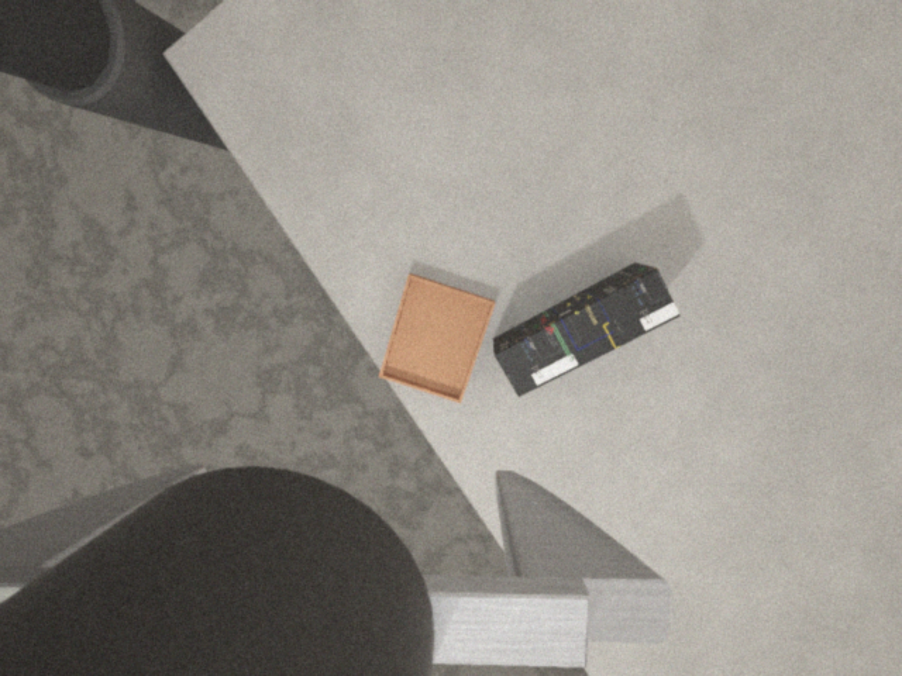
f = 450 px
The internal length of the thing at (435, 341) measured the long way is 82 mm.
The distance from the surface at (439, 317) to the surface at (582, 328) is 112 mm.
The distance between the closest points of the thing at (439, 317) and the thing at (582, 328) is 8 mm.
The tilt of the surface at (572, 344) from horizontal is 0 degrees.
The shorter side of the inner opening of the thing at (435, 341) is 65 mm.
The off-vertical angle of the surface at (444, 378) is 90 degrees.
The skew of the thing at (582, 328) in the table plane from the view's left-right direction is 30 degrees.
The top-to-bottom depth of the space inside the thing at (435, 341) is 8 mm.
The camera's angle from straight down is 15 degrees.
